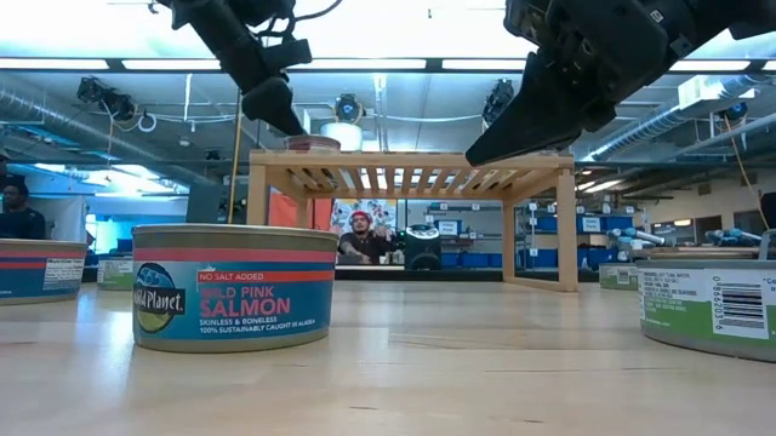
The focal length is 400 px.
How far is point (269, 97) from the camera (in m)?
0.46
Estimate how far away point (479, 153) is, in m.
0.28
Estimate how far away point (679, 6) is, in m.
0.24
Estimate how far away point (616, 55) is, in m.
0.19
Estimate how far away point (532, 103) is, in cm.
26.8
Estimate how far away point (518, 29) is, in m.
0.30
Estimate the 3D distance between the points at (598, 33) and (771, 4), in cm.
15.8
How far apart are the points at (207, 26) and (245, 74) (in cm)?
6.6
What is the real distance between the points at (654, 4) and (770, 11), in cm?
7.7
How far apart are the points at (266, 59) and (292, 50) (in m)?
0.04
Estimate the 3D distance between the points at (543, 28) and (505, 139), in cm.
8.6
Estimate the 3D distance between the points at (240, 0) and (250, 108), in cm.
15.2
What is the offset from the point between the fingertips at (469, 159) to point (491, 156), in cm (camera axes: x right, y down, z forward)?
1.3, 0.0, -1.2
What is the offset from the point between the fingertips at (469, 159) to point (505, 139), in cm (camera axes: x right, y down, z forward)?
2.1, -1.1, -1.7
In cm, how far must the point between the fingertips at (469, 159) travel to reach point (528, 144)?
4.2
